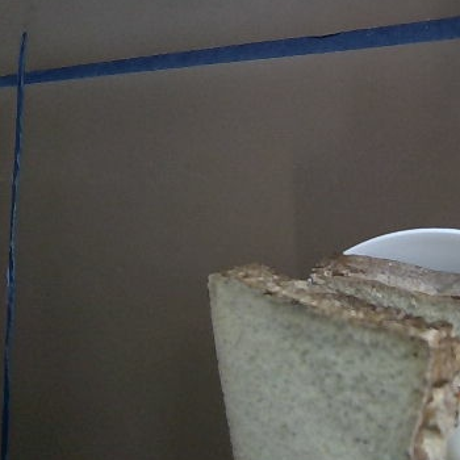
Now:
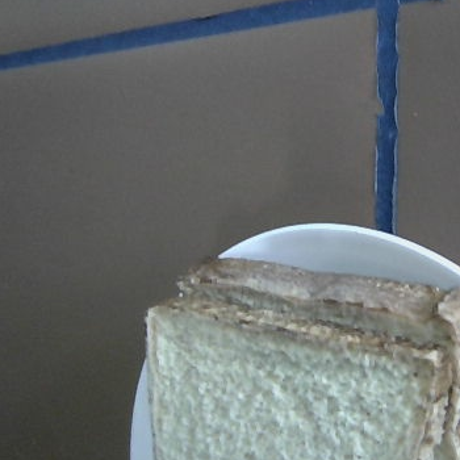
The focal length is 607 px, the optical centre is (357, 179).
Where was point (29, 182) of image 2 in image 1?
[144, 177]
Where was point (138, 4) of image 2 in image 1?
[257, 21]
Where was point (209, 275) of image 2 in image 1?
[340, 269]
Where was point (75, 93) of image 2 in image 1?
[192, 99]
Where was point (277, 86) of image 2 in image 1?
[392, 101]
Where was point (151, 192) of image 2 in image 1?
[265, 192]
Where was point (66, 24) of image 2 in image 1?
[185, 35]
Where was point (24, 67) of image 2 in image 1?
[142, 73]
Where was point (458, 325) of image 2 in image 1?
out of view
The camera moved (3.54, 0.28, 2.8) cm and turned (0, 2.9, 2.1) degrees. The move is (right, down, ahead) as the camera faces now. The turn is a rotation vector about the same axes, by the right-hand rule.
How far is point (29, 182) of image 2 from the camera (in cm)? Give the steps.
Match in image 1: (144, 177)
Lens distortion: small
With the camera's turn undone = (144, 177) rotated by (0, -2.9, -2.1) degrees = (109, 185)
Parallax in x = 109 - 29 = 80 px
Pixels from centre = 109 - 357 = -248 px
Depth = (focal length × move right - pixels from centre × move ahead) / parallax = (607 × 3.54 - (-248) × 2.8) / 80 = (2148.78 - (-694.4)) / 80 = 2843.18 / 80 = 35.5 cm
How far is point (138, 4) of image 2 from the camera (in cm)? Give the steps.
Match in image 1: (257, 21)
Lens distortion: small
With the camera's turn undone = (257, 21) rotated by (0, -2.9, -2.1) degrees = (219, 24)
Parallax in x = 219 - 138 = 81 px
Pixels from centre = 219 - 357 = -138 px
Depth = (focal length × move right - pixels from centre × move ahead) / parallax = (607 × 3.54 - (-138) × 2.8) / 81 = (2148.78 - (-386.4)) / 81 = 2535.18 / 81 = 31.3 cm
